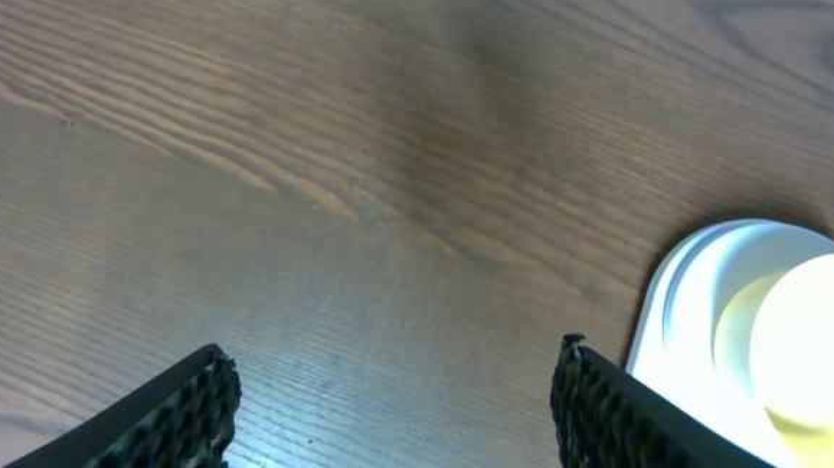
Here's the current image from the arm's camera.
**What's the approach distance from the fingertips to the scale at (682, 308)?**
Around 160 mm to go.

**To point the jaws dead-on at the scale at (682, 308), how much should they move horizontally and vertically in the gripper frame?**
The gripper should go 176 mm right and 109 mm down.

